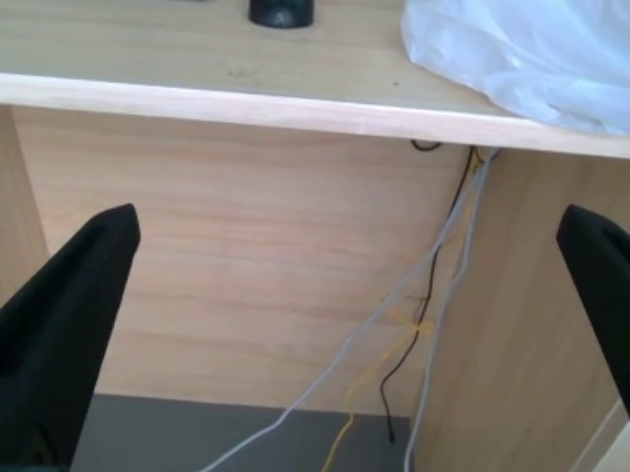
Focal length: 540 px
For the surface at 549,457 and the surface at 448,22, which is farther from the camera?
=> the surface at 549,457
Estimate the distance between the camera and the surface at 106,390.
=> 1128 millimetres
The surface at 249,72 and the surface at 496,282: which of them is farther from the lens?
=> the surface at 496,282
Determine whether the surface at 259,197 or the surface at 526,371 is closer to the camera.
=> the surface at 526,371
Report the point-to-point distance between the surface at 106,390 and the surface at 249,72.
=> 984 millimetres
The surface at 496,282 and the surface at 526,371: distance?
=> 129 millimetres
